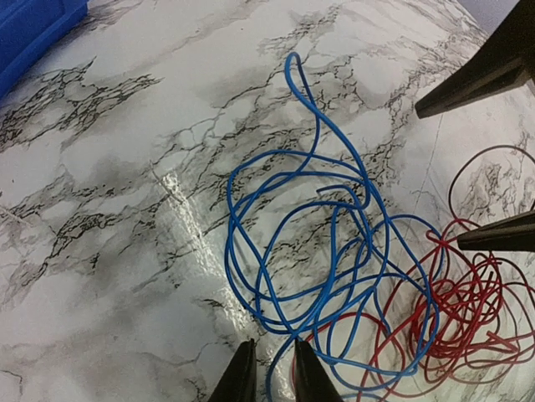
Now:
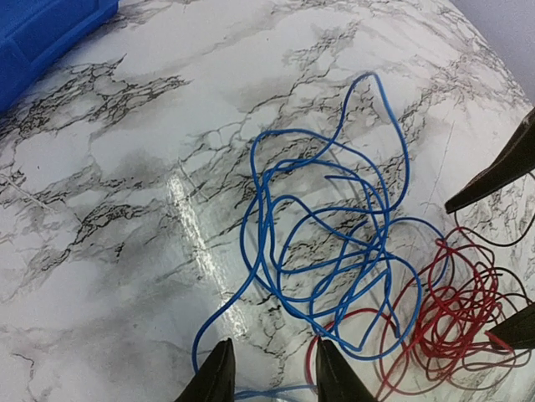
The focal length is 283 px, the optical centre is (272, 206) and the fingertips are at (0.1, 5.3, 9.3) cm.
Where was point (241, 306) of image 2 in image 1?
[222, 312]
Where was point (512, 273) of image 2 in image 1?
[512, 263]
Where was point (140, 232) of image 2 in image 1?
[115, 241]
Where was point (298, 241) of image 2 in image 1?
[279, 241]
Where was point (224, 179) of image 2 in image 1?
[198, 180]
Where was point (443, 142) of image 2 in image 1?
[434, 126]
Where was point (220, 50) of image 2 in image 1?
[191, 44]
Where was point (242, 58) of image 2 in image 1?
[214, 50]
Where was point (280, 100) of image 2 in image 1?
[256, 92]
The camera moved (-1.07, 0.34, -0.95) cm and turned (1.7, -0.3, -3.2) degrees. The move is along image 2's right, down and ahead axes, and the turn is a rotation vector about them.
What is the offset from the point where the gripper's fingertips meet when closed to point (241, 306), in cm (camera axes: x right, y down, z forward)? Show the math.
In image 1: (222, 312)
Lens distortion: too large to triangulate
Depth by eye: about 13.4 cm
Right of the camera: about -1.5 cm
Down from the camera: about 4.9 cm
From the fingertips = (right, down, depth) - fingertips = (-1.5, 4.9, 13.4) - (0.1, 5.3, 9.3) = (-1.6, -0.4, 4.1) cm
Between the fingers? no
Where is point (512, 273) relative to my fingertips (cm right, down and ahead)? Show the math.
In image 1: (512, 263)
Lens distortion: too large to triangulate
Depth by eye: about 19.2 cm
Right of the camera: about 22.4 cm
Down from the camera: about 6.2 cm
From the fingertips = (right, down, depth) - fingertips = (22.4, 6.2, 19.2) - (0.1, 5.3, 9.3) = (22.3, 0.9, 9.9) cm
Between the fingers? no
